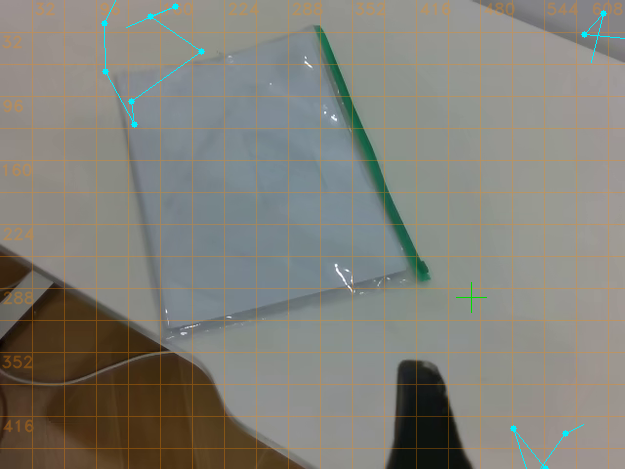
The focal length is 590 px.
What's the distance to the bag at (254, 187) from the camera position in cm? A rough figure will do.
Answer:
56
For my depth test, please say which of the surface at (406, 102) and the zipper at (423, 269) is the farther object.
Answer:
surface at (406, 102)
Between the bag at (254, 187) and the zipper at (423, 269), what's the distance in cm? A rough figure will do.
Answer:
18
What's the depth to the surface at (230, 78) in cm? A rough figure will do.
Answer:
64
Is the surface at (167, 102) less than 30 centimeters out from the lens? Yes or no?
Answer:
No.
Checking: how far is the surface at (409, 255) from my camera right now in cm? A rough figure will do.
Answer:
54
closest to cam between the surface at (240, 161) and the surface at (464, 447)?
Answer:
surface at (464, 447)
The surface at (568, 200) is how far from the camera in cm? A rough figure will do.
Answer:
58
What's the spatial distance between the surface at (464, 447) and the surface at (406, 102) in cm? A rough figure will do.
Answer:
36
